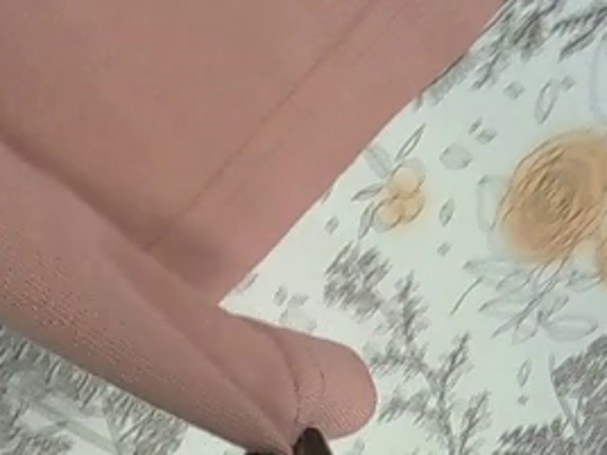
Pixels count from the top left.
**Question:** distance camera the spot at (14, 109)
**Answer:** 0.173 metres

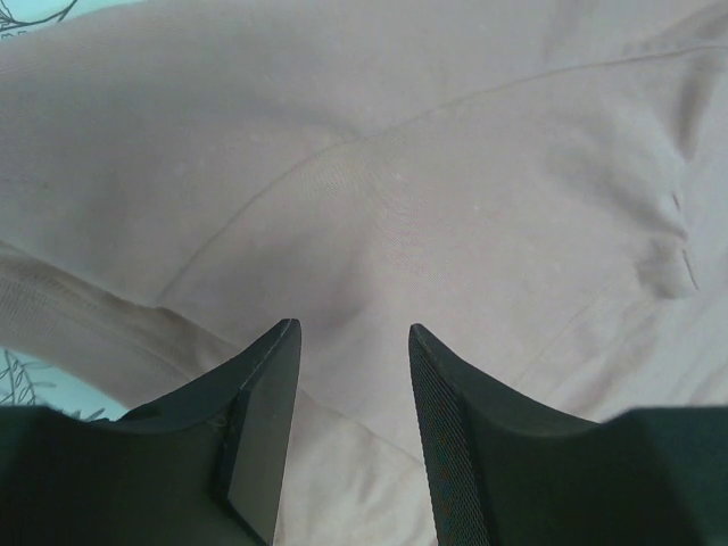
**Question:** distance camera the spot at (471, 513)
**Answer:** 0.066 metres

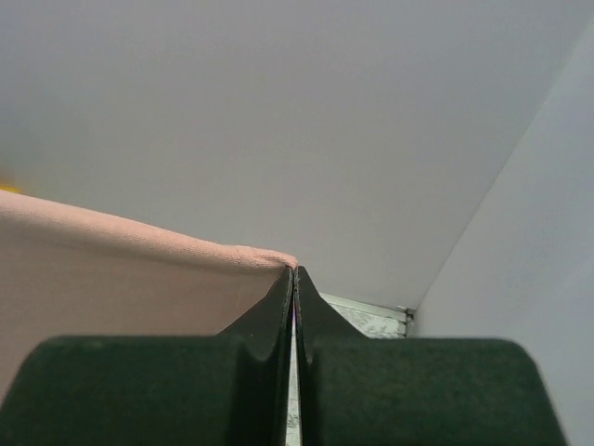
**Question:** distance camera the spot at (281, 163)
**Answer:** 0.623 metres

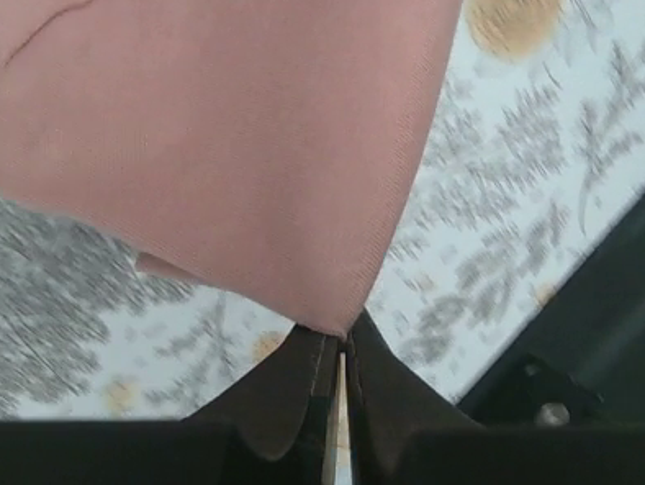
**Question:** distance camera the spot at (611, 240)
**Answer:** 0.305 metres

